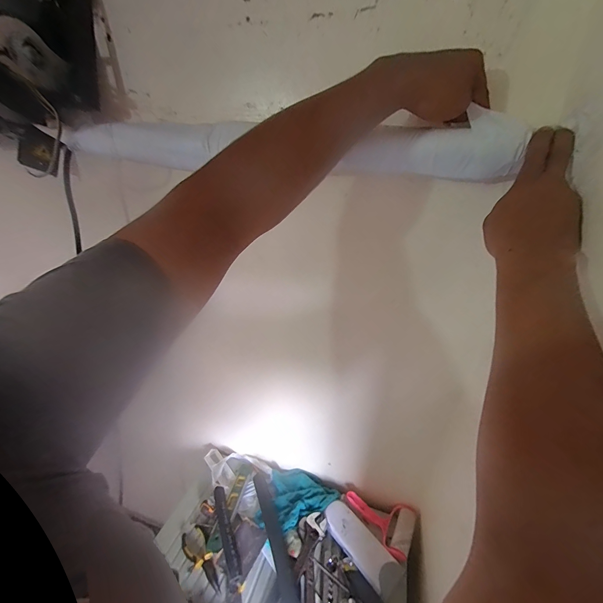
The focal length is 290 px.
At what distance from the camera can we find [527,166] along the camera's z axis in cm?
32.3

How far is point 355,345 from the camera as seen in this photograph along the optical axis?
24.94 inches

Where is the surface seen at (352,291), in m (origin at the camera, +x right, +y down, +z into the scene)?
(0.106, -0.021, 0.590)

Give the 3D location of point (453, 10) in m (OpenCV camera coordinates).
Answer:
(0.189, -0.361, 0.355)

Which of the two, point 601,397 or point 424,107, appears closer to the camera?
point 601,397

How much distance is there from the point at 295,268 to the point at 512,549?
1.519 feet

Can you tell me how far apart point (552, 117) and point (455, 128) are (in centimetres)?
12.9

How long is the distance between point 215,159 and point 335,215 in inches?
11.48

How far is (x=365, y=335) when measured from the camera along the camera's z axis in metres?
0.622

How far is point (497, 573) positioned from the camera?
6.55 inches

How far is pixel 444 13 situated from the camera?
0.359 meters

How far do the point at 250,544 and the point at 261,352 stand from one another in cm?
45.4

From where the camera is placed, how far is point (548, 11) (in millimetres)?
329

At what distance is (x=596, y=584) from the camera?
0.145 meters

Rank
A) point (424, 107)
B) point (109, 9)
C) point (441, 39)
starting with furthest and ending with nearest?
point (109, 9)
point (441, 39)
point (424, 107)

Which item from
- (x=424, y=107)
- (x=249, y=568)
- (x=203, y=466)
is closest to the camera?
(x=424, y=107)

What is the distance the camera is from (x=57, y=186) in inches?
24.51

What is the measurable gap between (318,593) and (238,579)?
0.575ft

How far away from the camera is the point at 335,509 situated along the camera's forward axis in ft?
2.392

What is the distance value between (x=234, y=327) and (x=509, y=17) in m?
0.599

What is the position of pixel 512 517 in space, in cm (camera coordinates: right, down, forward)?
(13.3, 13.7, 18.1)

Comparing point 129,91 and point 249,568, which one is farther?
point 249,568

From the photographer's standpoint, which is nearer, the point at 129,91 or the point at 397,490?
the point at 129,91
